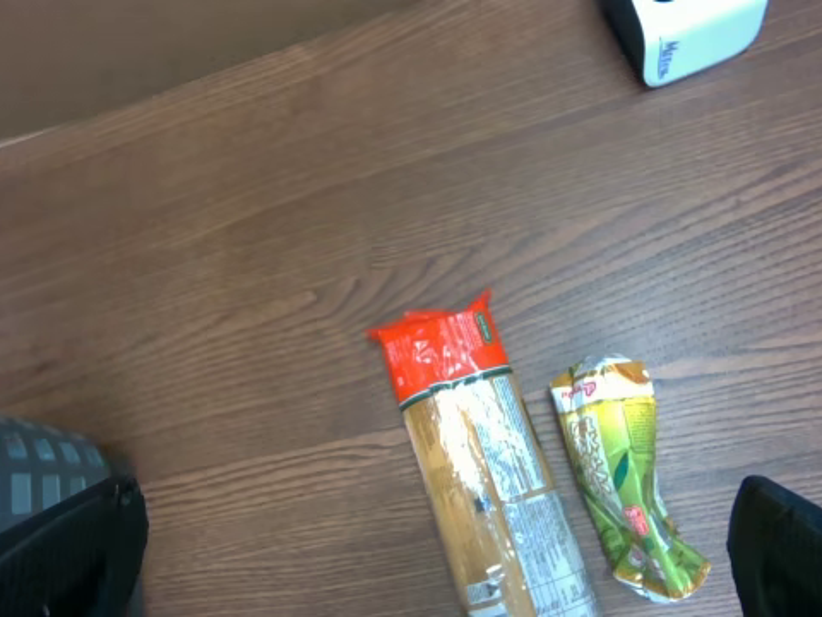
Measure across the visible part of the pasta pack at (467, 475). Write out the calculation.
True size ≈ 7.9 cm
Opposite edges: (426, 490), (541, 451)
Apparent size = √((541 - 426)² + (490 - 451)²) = 121 px
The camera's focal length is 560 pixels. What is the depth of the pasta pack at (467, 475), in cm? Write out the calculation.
Depth = focal length × true size / apparent size = 560 × 7.9 / 121 = 36.6 cm
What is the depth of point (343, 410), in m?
0.42
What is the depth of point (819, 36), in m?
0.42
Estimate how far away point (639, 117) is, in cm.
43.5
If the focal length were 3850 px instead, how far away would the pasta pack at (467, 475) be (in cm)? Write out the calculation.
Depth = focal length × true size / apparent size = 3850 × 7.9 / 121 = 251.4 cm
